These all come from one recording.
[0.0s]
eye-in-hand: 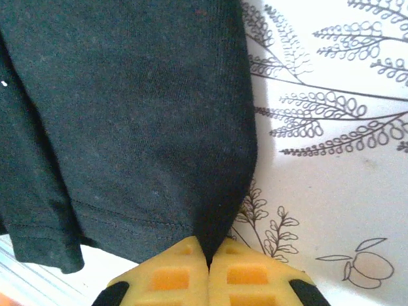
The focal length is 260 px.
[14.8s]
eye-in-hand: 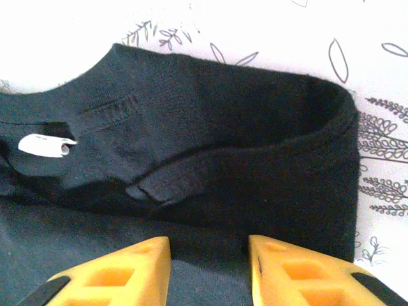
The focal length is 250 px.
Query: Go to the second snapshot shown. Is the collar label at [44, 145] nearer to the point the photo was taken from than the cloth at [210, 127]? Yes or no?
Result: no
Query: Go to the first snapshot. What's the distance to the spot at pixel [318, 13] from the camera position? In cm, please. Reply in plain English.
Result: Roughly 5.2 cm from the viewpoint.
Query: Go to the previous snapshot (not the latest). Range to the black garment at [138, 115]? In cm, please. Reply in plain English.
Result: About 8.0 cm.
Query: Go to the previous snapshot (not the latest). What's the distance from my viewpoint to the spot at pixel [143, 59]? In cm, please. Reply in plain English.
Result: Roughly 7.1 cm from the viewpoint.
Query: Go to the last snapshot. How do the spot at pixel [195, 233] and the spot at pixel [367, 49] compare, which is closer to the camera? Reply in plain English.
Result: Should be the spot at pixel [367, 49].
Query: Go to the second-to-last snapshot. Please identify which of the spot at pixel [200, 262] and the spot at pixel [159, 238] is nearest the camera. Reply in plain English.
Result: The spot at pixel [200, 262] is in front.
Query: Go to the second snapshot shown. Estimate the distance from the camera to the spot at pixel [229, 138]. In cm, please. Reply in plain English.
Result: 9.5 cm from the camera.
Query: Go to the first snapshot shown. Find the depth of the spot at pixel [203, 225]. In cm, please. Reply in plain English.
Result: Roughly 8.6 cm.
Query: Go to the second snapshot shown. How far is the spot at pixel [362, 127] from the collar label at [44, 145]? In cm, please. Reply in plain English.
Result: approx 14.9 cm
